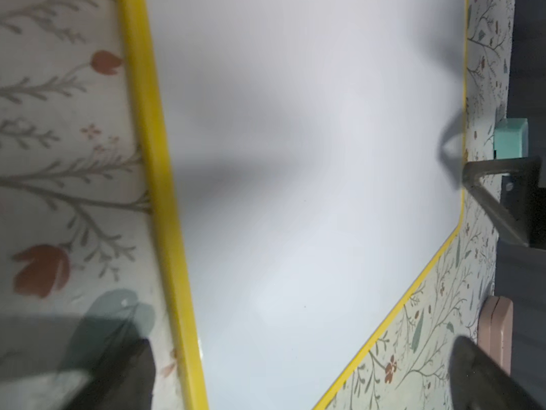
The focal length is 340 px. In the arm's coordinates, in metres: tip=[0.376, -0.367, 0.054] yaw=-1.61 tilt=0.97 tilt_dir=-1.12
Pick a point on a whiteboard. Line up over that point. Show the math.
Whiteboard: pixel (307, 24)
Spot straight below the gripper: (220, 315)
Gap right in the image ≈ 0.043 m
Gap up in the image ≈ 0.099 m
Image right, in the arm's axes = (cos(yaw), sin(yaw)) = (cos(-1.61), sin(-1.61)) = (-0.039, -0.999)
Image up, in the arm's axes = (-sin(yaw), cos(yaw)) = (0.999, -0.039)
Move = gap right × image right + gap up × image up = 0.043 × (-0.039, -0.999) + 0.099 × (0.999, -0.039) = (0.097, -0.047) m
New position = tip + move = (0.376, -0.367) + (0.097, -0.047) = (0.473, -0.414) m
Distance to move = √(0.097² + (-0.047)²) = 0.108 m
Lined up already (within 0.02 m)? 0.108 ≥ 0.02, so no
